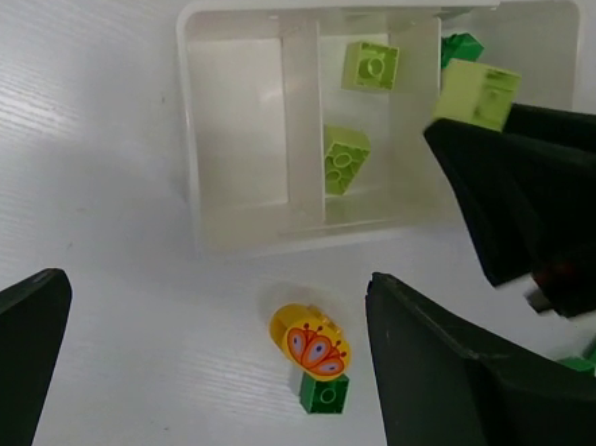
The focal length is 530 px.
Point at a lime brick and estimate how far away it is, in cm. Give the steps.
Position in the image: (370, 64)
Edges: (345, 64), (396, 70)
Apparent size = sqrt((396 - 345)^2 + (70 - 64)^2) = 51 px
Physical size ≈ 3.8 cm
Distance from the camera = focal length * physical size / apparent size = 530 * 3.8 / 51 = 39.5 cm
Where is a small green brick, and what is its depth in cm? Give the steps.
Position in the image: (321, 398)
Edges: (299, 393), (345, 394)
Apparent size = sqrt((345 - 299)^2 + (394 - 393)^2) = 46 px
Physical size ≈ 3.8 cm
Distance from the camera = focal length * physical size / apparent size = 530 * 3.8 / 46 = 43.8 cm
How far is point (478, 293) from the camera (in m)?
0.474
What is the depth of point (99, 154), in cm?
36.7
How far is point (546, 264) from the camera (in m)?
0.215
